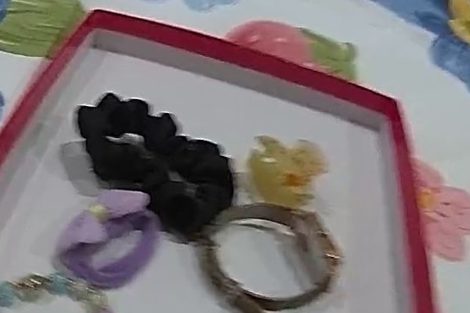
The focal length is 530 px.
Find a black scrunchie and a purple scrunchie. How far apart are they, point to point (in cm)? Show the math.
Black scrunchie: pixel (187, 176), depth ≈ 26.8 cm
Purple scrunchie: pixel (120, 211), depth ≈ 23.3 cm
Offset in the image plane ≈ 3.3 cm
Depth offset = 26.8 - 23.3 = 3.5 cm
Total distance = sqrt(offset in the image plane^2 + depth offset^2) = sqrt(3.3^2 + 3.5^2) = 4.8 cm
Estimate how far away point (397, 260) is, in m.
0.277
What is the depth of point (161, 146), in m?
0.269
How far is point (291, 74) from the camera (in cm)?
33.7
